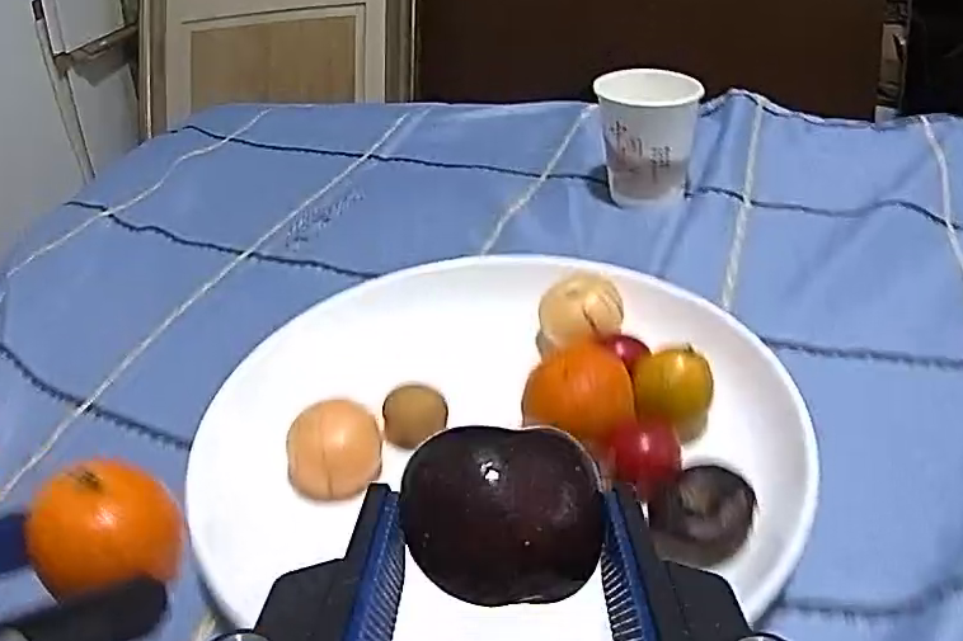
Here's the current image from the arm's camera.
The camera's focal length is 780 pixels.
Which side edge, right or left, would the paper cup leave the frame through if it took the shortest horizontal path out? right
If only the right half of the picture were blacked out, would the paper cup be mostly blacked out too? yes
